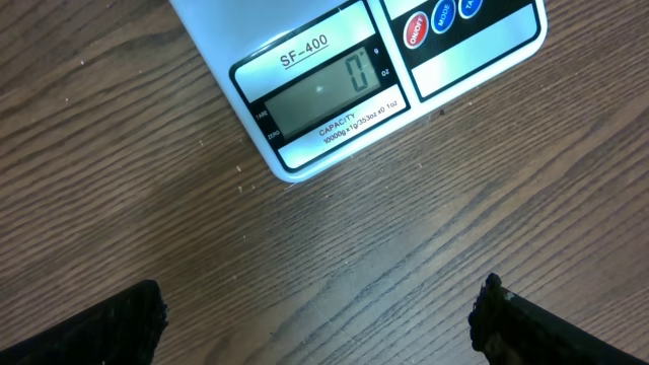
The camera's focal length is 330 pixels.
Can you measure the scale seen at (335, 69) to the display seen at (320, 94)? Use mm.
roughly 13 millimetres

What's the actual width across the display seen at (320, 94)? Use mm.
I'd say 20 millimetres.

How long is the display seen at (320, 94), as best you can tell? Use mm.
Roughly 51 millimetres at its longest.

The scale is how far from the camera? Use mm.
148 millimetres, roughly.

